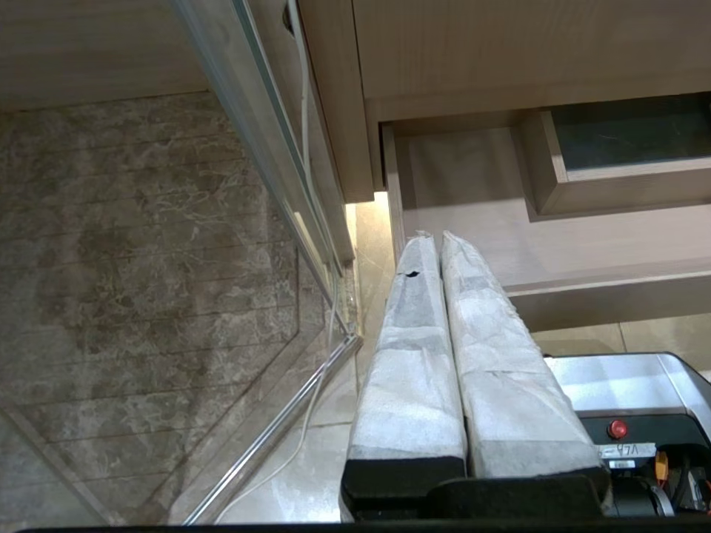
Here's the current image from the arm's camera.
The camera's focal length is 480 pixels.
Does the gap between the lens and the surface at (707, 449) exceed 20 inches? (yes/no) Yes.
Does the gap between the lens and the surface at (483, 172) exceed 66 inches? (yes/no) No.
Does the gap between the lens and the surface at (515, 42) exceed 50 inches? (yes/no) No.
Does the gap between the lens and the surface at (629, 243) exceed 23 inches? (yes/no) Yes.
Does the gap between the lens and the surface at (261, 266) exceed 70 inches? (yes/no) No.
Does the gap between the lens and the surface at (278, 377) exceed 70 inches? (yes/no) No.
